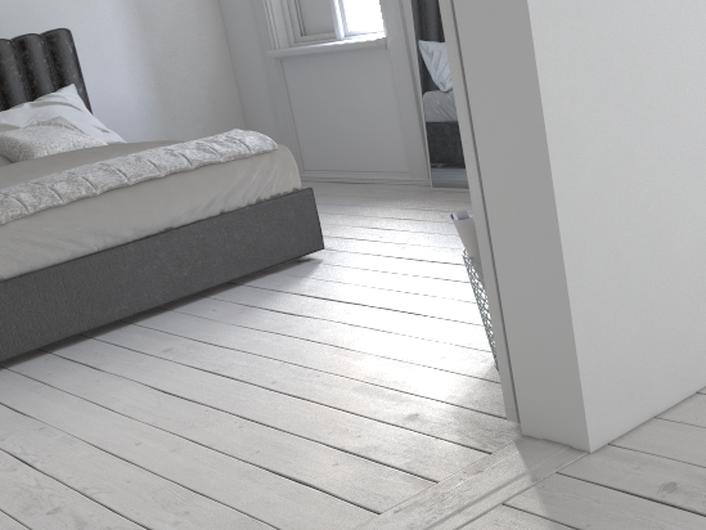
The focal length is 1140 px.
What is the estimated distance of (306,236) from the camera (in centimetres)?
506

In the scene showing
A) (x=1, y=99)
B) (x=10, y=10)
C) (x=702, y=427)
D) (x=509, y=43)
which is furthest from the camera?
(x=10, y=10)

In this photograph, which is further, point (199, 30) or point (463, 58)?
point (199, 30)

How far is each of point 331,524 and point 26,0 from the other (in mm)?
5155

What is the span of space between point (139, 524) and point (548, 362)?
41.1 inches

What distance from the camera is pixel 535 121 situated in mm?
2446

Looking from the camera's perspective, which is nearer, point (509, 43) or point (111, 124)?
point (509, 43)

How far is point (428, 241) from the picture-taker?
16.5 feet

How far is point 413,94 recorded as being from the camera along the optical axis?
247 inches

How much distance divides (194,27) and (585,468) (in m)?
5.57

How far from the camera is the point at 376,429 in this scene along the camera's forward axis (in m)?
3.01

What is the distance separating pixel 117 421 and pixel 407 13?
3382 mm

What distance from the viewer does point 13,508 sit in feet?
9.75

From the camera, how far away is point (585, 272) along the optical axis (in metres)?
2.54

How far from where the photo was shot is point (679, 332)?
9.08 ft

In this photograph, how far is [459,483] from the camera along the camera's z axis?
8.47 ft

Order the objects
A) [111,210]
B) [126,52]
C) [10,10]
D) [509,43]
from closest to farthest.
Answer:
1. [509,43]
2. [111,210]
3. [10,10]
4. [126,52]

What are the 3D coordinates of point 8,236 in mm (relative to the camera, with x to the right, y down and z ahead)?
(-1256, -101, 4288)

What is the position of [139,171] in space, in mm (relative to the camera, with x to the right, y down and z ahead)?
(-840, -364, 4617)

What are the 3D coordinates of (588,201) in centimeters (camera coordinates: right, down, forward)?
(52, -14, 253)

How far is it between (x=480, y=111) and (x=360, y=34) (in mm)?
4233

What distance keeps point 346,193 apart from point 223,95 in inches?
58.8
